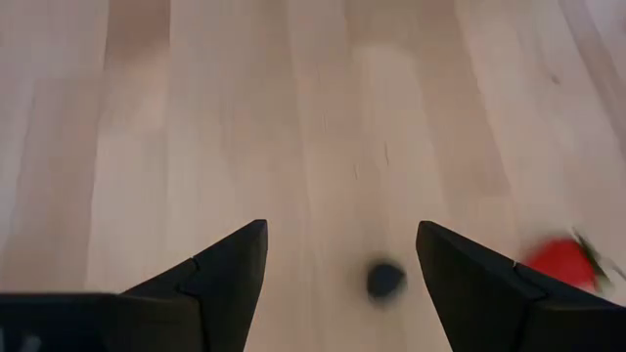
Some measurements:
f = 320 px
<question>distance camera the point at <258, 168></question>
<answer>21.7 centimetres</answer>
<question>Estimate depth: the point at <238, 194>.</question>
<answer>21.0 centimetres</answer>
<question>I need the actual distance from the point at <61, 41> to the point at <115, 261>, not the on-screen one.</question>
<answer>17.3 centimetres</answer>
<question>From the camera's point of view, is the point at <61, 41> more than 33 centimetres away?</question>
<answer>nope</answer>
